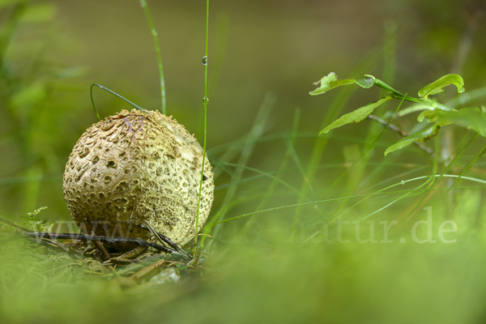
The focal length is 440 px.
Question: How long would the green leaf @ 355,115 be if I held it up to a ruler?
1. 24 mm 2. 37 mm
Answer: 1

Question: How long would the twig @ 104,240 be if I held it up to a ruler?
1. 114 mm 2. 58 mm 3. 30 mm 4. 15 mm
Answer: 2

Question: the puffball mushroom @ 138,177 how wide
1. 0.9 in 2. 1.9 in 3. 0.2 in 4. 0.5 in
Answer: 2

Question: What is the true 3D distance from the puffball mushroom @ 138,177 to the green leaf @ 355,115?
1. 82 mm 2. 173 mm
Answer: 1

